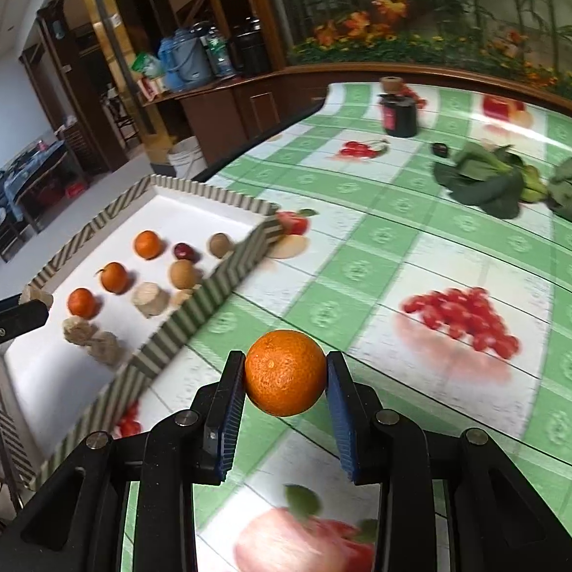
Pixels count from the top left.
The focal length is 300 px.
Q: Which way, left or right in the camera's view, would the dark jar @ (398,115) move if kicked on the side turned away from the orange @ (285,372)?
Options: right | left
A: left
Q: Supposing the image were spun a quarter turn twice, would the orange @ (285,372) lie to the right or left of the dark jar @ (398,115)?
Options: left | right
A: right
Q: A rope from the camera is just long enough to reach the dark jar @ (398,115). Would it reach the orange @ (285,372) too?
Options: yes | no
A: yes
